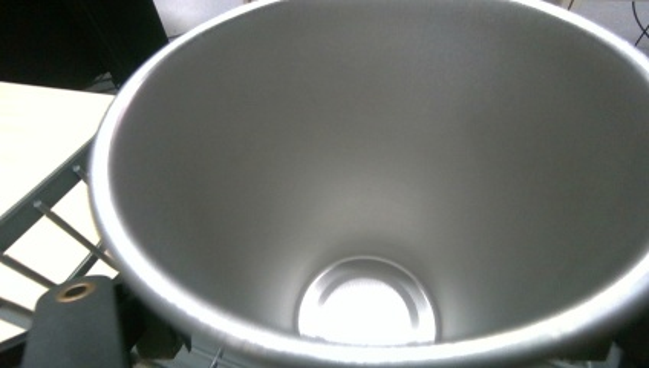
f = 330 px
<question>How far back from the lens is the point at (58,115)?
(1) 34.4 centimeters
(2) 54.3 centimeters</question>
<answer>1</answer>
<question>Please report the distance between the lens and the point at (80,42).
(1) 117.4 centimeters
(2) 258.0 centimeters
(3) 79.2 centimeters
(4) 174.0 centimeters</question>
<answer>1</answer>
<question>How far do you reckon the point at (63,189) is from the point at (16,140)?
(1) 42.1 centimeters
(2) 27.6 centimeters
(3) 11.8 centimeters
(4) 18.1 centimeters</question>
<answer>2</answer>
